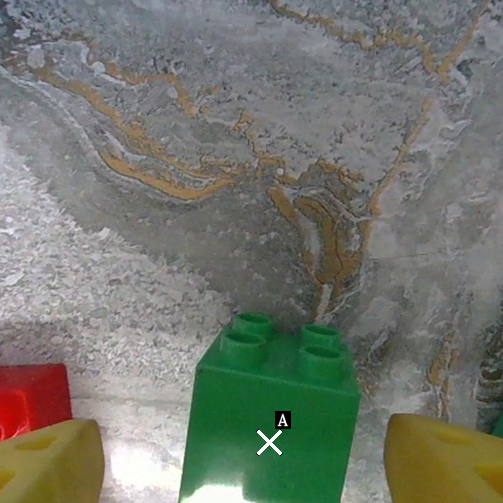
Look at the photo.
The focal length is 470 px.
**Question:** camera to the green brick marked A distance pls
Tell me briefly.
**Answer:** Measured from the camera, the green brick marked A is 8.9 centimetres away.

